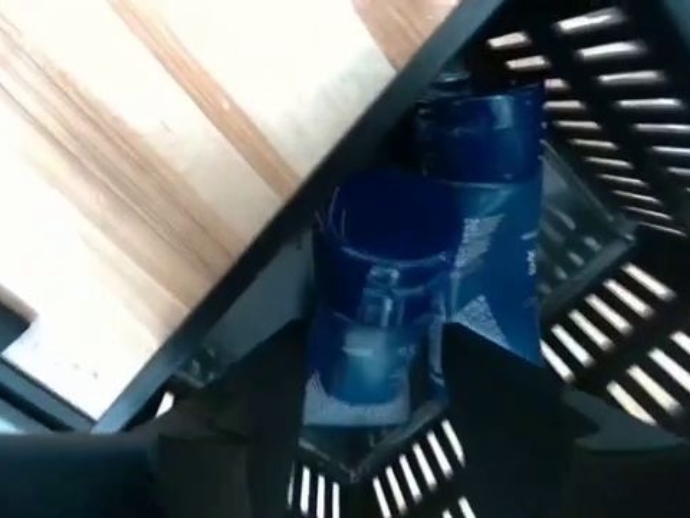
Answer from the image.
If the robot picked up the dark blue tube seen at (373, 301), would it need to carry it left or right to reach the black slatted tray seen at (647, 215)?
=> right
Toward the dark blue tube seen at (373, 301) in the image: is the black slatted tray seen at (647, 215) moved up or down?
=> down
